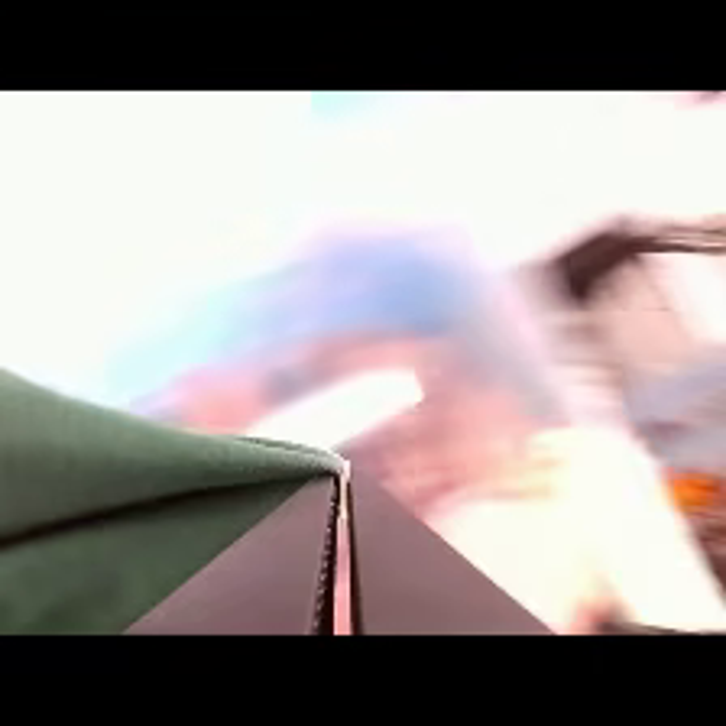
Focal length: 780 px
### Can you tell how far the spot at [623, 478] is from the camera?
approximately 42.7 in

